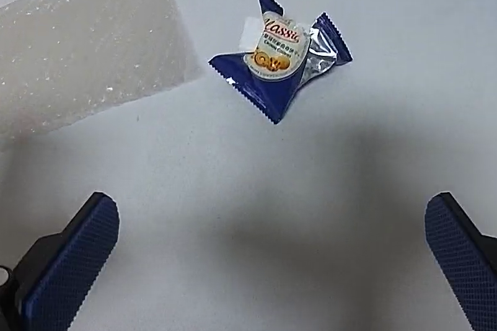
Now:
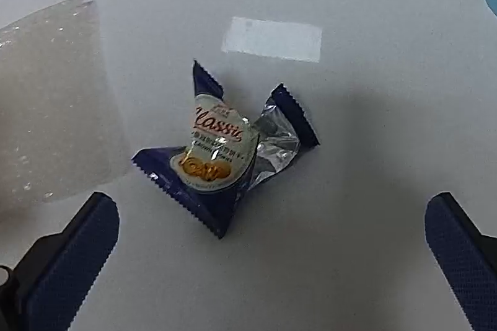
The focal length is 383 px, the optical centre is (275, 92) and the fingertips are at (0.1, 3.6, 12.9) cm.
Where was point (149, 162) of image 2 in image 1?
[222, 63]
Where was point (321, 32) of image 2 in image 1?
out of view
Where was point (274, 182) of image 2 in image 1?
[317, 83]
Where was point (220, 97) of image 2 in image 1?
[281, 14]
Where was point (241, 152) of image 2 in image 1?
[298, 51]
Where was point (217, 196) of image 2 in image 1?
[278, 84]
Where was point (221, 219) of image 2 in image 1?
[278, 106]
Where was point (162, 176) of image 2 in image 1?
[232, 73]
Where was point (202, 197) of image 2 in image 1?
[266, 85]
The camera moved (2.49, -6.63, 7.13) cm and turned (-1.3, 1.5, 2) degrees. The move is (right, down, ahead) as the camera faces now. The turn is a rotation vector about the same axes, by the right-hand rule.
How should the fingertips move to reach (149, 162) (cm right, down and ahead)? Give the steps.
Same point in image 1: (222, 63)
Lens distortion: small
Without the rotation = (222, 63) rotated by (1.3, -1.5, -2) degrees = (210, 56)
Parallax in y = 56 - 162 = -106 px
Pixels from centre = 56 - 92 = -36 px
Depth = (focal length * move down - pixels from centre * move ahead) / parallax = (383 * (-6.63) - (-36) * 7.13) / (-106) = (-2539.29 - (-256.68)) / (-106) = -2282.61 / (-106) = 21.5 cm
Right of the camera ≈ -7.5 cm
Down from the camera ≈ 4.1 cm
Offset = (right, down, depth) - fingertips = (-7.5, 4.1, 21.5) - (0.1, 3.6, 12.9) = (-7.6, 0.5, 8.6) cm
Between the fingers? no
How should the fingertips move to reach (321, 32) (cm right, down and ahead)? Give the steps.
Same point in image 1: out of view, so can't triangulate
Estimated depth ≈ 28.4 cm
Right of the camera = (x - centre x) * depth / focal length = (321 - 275) * 28.4 / 383 = 3.4 cm
Down from the camera = (y - centre y) * depth / focal length = (32 - 92) * 28.4 / 383 = -4.4 cm
Offset = (right, down, depth) - fingertips = (3.4, -4.4, 28.4) - (0.1, 3.6, 12.9) = (3.3, -8.0, 15.5) cm
Between the fingers? no
